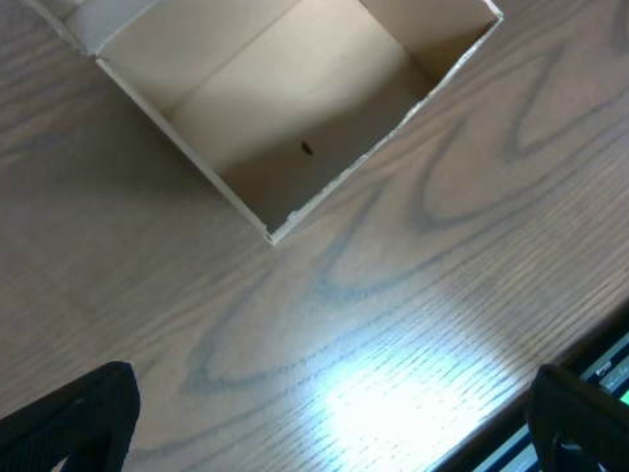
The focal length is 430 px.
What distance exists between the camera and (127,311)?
0.320 metres

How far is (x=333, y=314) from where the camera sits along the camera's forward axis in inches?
12.82

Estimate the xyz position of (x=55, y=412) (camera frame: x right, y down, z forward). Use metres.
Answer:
(-0.042, 0.029, 0.070)

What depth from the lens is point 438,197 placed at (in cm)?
33.5

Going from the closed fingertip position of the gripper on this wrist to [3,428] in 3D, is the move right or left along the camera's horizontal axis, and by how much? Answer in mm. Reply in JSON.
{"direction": "left", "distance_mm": 49}

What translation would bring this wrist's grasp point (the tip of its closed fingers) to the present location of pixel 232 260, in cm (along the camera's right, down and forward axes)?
(-6.4, -1.5, 23.0)

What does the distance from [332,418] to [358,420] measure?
2.0cm

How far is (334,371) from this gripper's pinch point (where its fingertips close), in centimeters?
23.8

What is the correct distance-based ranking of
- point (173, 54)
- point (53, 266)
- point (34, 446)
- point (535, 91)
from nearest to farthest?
point (34, 446), point (173, 54), point (53, 266), point (535, 91)

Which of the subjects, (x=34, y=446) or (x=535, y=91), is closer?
(x=34, y=446)

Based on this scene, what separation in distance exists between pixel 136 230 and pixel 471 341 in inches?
10.66

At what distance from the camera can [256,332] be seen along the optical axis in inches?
12.68

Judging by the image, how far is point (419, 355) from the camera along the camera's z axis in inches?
12.84

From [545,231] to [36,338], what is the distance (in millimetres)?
400

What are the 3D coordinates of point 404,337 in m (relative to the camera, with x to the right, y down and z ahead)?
(0.070, 0.079, 0.327)

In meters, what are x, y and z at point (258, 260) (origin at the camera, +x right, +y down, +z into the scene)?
(-0.042, 0.018, 0.326)

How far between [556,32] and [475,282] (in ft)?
0.737

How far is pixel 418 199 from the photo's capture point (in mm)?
334

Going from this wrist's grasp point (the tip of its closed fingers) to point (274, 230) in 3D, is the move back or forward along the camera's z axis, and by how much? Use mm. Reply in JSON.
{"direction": "forward", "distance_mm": 144}

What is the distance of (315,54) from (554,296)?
0.274 metres

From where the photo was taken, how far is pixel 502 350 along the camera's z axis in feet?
1.080

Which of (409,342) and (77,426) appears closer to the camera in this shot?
(77,426)

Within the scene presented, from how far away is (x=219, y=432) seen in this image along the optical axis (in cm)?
31.6

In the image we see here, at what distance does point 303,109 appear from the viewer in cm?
33.5

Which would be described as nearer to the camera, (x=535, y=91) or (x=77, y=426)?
(x=77, y=426)

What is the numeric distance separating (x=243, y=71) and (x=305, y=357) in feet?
0.745

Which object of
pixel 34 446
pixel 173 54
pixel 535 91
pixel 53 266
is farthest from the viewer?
pixel 535 91
